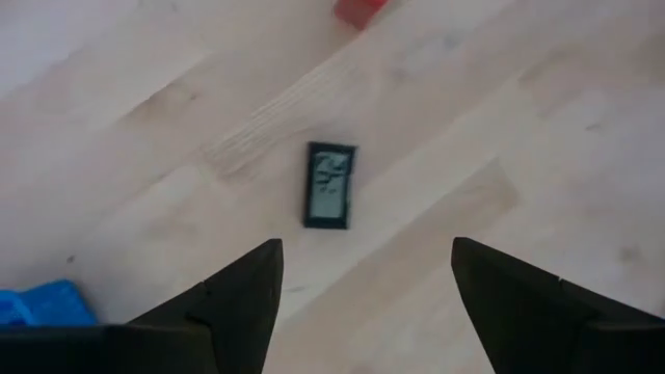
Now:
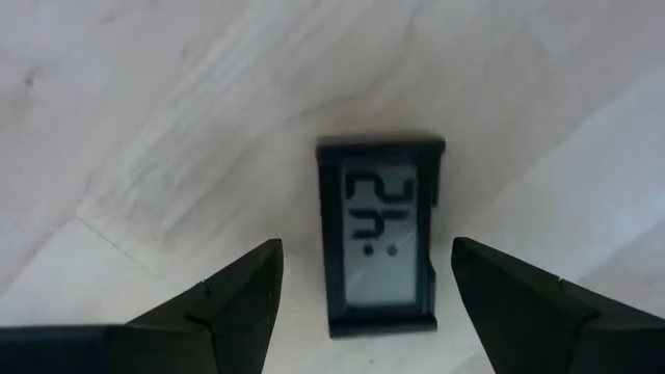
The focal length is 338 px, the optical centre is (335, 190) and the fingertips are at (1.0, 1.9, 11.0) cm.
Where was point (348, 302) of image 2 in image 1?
[312, 214]
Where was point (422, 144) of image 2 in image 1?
[350, 147]
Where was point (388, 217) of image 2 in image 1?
[333, 176]
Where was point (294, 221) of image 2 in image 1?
[291, 177]
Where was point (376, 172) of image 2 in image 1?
[330, 157]
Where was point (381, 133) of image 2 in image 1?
[334, 142]
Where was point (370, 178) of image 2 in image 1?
[327, 158]
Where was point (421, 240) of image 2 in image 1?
[344, 187]
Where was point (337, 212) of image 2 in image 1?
[312, 172]
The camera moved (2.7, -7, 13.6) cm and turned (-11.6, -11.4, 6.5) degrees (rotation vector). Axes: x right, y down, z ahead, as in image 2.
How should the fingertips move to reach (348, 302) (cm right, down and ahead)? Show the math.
In image 1: (312, 214)
Lens distortion: small
With the camera's turn undone = (312, 214) rotated by (11.6, 11.4, -6.5) degrees = (379, 144)
Shift in y = 144 - 302 = -158 px
Pixels from centre = 144 - 190 = -46 px
Depth = (focal length * move down - pixels from centre * move ahead) / shift = (338 * (-7) - (-46) * 13.6) / (-158) = (-2366 - (-625.6)) / (-158) = -1740.4 / (-158) = 11.0 cm
Right of the camera = (x - centre x) * depth / focal length = (348 - 335) * 11.0 / 338 = 0.4 cm
Down from the camera = (y - centre y) * depth / focal length = (302 - 190) * 11.0 / 338 = 3.6 cm
Offset = (right, down, depth) - fingertips = (0.4, 3.6, 11.0) - (1.0, 1.9, 11.0) = (-0.6, 1.7, 0.0) cm
Between the fingers? maybe
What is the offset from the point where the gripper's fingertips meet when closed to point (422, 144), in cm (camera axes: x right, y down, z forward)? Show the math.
In image 1: (350, 147)
Lens distortion: small
With the camera's turn undone = (350, 147) rotated by (11.6, 11.4, -6.5) degrees = (412, 67)
Shift in y = 67 - 144 = -77 px
Pixels from centre = 67 - 190 = -123 px
Depth = (focal length * move down - pixels from centre * move ahead) / shift = (338 * (-7) - (-123) * 13.6) / (-77) = (-2366 - (-1672.8)) / (-77) = -693.2 / (-77) = 9.0 cm
Right of the camera = (x - centre x) * depth / focal length = (422 - 335) * 9.0 / 338 = 2.3 cm
Down from the camera = (y - centre y) * depth / focal length = (144 - 190) * 9.0 / 338 = -1.2 cm
Offset = (right, down, depth) - fingertips = (2.3, -1.2, 9.0) - (1.0, 1.9, 11.0) = (1.3, -3.1, -2.0) cm
Between the fingers? no
